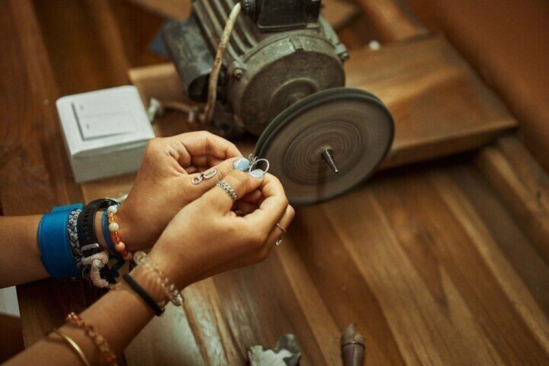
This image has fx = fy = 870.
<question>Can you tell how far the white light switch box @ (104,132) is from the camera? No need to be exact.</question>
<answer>0.95 m</answer>
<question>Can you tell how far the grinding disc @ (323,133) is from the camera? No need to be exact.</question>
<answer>0.89 m</answer>
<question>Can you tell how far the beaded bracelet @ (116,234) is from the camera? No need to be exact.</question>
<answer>0.82 m</answer>
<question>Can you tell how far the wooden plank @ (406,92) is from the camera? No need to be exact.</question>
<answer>1.05 m</answer>
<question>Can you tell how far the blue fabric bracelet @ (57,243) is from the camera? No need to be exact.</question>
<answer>0.81 m</answer>
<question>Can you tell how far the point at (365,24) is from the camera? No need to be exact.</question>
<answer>1.27 m</answer>
